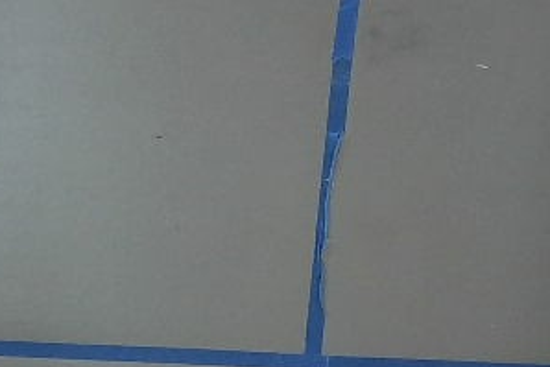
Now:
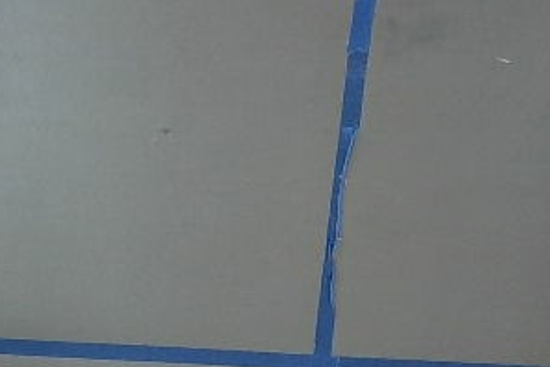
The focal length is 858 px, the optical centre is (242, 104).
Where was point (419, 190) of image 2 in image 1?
[404, 193]
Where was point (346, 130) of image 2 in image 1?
[332, 134]
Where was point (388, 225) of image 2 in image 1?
[374, 227]
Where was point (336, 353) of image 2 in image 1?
[326, 352]
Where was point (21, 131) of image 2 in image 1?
[20, 139]
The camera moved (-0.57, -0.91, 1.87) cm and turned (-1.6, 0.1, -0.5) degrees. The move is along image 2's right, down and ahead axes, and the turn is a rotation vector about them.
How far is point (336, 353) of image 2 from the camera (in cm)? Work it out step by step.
In image 1: (326, 352)
Lens distortion: small
Corrected for the turn = (326, 352) rotated by (1.6, -0.1, 0.5) degrees = (322, 327)
Disparity in y = 327 - 353 = -26 px
Pixels from centre = 327 - 104 = 223 px
Depth = (focal length · move down - pixels from centre · move ahead) / disparity = (858 · (-0.91) - 223 · 1.87) / (-26) = (-780.78 - 417.01) / (-26) = -1197.79 / (-26) = 46.1 cm
